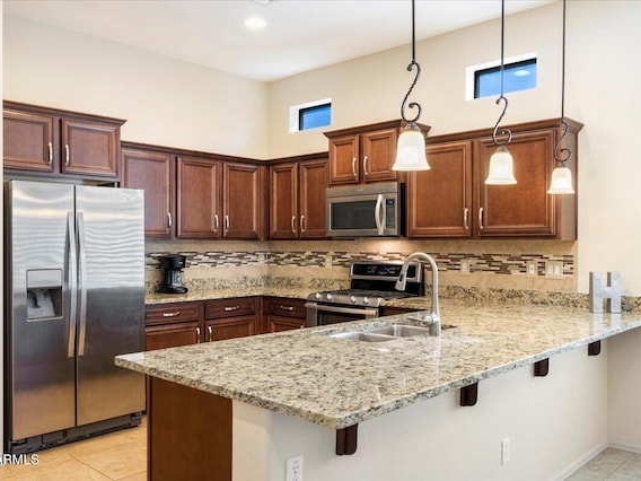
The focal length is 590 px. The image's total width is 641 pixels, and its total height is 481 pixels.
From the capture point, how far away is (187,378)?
79.0 inches

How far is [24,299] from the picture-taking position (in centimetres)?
372

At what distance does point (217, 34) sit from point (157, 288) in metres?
2.24

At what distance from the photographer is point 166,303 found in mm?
4628

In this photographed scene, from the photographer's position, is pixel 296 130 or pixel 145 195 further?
pixel 296 130

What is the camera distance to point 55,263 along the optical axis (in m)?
3.86

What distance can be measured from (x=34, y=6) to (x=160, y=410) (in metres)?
3.37

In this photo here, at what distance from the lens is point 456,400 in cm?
256

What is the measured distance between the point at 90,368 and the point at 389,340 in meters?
2.25

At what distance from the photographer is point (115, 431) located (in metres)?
4.22

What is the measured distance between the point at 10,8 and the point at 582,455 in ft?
16.3

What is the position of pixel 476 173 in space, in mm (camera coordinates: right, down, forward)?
(1132, -486, 4305)

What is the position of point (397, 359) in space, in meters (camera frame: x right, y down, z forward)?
(0.30, 0.47, 2.33)

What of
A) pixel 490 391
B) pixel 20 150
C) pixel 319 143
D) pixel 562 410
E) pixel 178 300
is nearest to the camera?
pixel 490 391

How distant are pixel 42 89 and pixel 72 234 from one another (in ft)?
4.68

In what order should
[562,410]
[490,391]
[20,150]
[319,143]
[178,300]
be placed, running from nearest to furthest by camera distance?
[490,391] < [562,410] < [20,150] < [178,300] < [319,143]

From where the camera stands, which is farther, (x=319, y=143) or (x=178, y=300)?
(x=319, y=143)

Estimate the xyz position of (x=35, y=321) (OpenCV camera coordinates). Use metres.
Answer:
(-1.82, 0.52, 3.79)

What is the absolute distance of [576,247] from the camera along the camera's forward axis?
13.6ft

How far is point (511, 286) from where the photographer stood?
14.7 ft

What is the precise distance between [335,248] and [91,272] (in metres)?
2.38

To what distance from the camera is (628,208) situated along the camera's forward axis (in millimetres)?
3924

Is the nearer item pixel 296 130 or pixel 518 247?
pixel 518 247
